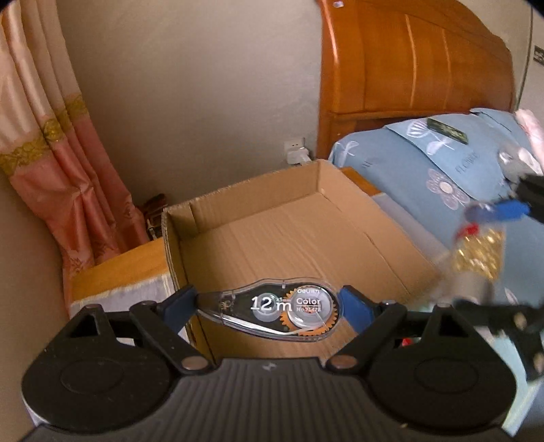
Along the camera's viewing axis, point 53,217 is four hundred forty-five millimetres out.
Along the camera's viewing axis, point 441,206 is five hundred fifty-one millimetres out.
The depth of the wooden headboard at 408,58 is six hundred fifty-two millimetres.
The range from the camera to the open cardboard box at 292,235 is three hundred fifty-five millimetres.
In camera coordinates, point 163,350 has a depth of sixty-four millimetres.
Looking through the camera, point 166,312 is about one hundred seven millimetres away.
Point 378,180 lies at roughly six hundred thirty-two millimetres from the camera.
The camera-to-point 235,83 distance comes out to seven hundred eighteen millimetres.
